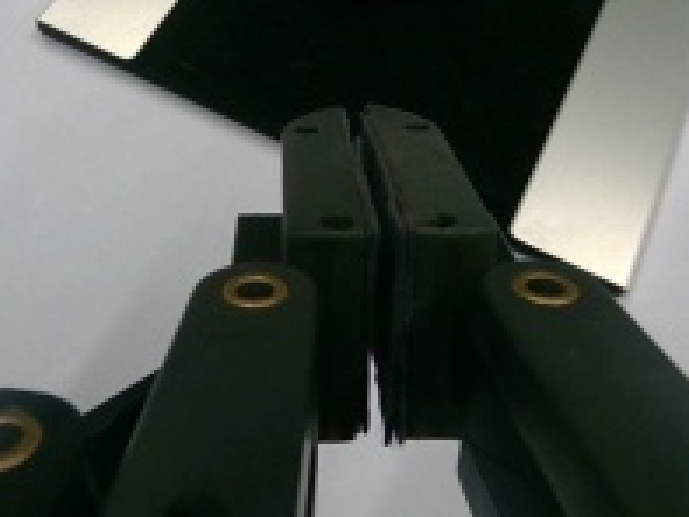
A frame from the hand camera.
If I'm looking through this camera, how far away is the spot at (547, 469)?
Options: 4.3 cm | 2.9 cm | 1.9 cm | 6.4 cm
6.4 cm
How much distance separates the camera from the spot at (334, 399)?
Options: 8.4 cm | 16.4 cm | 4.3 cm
8.4 cm
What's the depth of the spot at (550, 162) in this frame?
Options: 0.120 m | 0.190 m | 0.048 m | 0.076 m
0.190 m
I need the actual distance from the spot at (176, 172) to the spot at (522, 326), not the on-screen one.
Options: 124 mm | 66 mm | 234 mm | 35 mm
124 mm
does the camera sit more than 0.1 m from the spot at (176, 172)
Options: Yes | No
Yes
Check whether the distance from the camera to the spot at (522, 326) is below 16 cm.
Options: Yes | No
Yes
